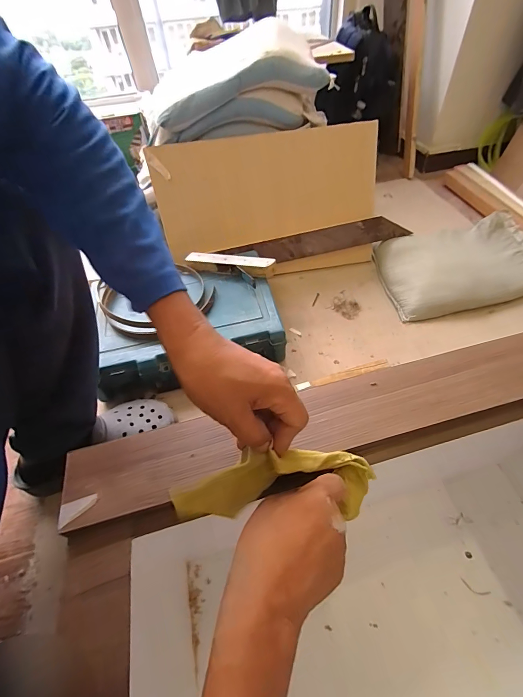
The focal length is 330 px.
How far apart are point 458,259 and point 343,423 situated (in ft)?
2.242

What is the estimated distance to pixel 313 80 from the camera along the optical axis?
0.719 m

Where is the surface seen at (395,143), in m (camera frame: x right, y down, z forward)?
(0.558, -0.852, 1.349)

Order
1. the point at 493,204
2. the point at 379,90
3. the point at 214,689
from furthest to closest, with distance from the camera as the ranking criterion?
the point at 379,90
the point at 493,204
the point at 214,689

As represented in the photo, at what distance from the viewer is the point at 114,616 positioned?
30.8 centimetres

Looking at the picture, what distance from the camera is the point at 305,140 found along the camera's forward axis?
30.51 inches

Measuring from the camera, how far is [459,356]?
419 millimetres

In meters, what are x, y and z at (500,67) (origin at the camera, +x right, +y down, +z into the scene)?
(0.828, -0.974, 1.105)

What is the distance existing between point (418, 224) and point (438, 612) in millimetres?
889

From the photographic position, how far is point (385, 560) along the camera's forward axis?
490 mm

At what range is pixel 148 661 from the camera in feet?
1.433

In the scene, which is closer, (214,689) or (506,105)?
(214,689)

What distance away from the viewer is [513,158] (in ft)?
3.629

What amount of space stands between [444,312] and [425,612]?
602mm

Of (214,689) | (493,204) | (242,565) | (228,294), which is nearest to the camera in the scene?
(214,689)

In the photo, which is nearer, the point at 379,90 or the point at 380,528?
the point at 380,528

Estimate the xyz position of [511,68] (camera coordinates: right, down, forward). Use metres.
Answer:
(0.853, -0.952, 1.084)

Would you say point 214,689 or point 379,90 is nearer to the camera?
point 214,689

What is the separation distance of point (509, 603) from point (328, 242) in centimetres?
79.5

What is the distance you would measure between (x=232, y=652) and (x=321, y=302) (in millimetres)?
729

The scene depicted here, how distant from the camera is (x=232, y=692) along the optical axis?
207 millimetres

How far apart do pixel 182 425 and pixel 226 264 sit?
477 millimetres

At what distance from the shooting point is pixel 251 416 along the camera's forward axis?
295mm
